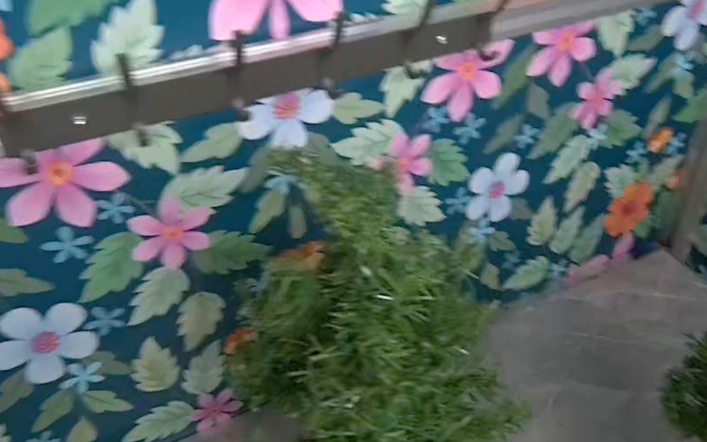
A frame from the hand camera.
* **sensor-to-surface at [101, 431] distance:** 0.622 meters.
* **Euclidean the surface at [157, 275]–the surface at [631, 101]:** 0.583 meters.
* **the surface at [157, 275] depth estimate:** 0.558 meters.
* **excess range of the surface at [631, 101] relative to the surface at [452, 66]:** 0.138 meters.
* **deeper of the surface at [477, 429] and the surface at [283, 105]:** The surface at [283, 105].
